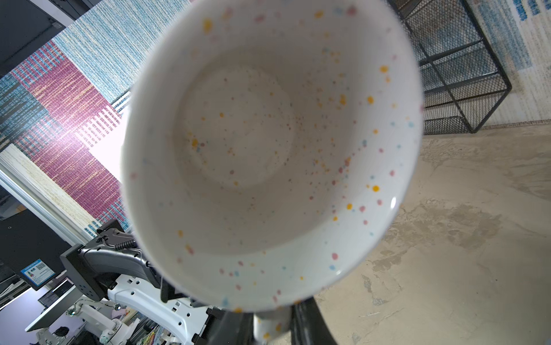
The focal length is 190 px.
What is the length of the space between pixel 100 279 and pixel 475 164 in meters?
0.793

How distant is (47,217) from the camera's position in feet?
1.960

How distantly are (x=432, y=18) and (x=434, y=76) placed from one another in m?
0.130

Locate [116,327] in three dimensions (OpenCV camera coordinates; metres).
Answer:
(-0.838, 0.796, 1.043)

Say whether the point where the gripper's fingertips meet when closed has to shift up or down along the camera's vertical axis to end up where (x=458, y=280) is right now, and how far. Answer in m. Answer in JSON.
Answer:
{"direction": "down", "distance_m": 0.107}

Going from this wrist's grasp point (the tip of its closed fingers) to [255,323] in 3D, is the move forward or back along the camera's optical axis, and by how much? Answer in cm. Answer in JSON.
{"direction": "back", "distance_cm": 3.0}

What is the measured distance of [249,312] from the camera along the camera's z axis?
6.5 centimetres

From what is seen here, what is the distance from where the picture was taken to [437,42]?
0.446 metres

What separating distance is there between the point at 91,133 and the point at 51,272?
1.476 ft

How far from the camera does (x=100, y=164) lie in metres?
0.617

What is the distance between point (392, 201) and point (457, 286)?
14.25 inches

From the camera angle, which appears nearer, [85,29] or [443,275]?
[443,275]

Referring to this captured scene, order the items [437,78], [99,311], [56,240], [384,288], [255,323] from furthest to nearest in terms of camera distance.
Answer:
[99,311] → [56,240] → [437,78] → [384,288] → [255,323]

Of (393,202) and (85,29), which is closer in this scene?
(393,202)

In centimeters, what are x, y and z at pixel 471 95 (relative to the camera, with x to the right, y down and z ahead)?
(46.5, -16.3, 45.2)

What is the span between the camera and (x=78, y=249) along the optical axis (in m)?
0.342

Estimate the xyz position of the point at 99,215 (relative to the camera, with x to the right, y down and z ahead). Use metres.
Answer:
(-0.561, 0.138, 0.630)

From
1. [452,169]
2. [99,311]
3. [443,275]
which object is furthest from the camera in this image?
[99,311]

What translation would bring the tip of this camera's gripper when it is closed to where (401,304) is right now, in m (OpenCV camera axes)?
(0.218, 0.159, 0.229)

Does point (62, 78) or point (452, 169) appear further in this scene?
point (62, 78)

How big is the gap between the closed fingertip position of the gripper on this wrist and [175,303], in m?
0.410

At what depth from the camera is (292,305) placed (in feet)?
0.224

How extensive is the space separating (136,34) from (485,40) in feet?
2.875

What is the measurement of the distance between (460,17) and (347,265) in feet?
1.848

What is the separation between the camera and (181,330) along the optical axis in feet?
1.222

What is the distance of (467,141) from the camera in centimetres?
48.1

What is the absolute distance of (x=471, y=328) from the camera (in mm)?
250
